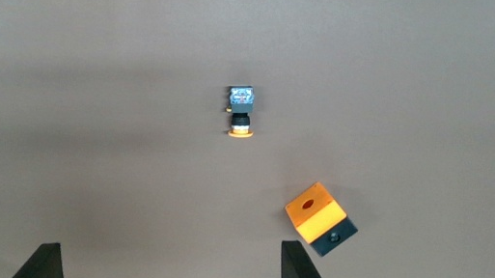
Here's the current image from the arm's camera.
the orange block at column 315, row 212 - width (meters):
0.07
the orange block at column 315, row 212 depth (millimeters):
557
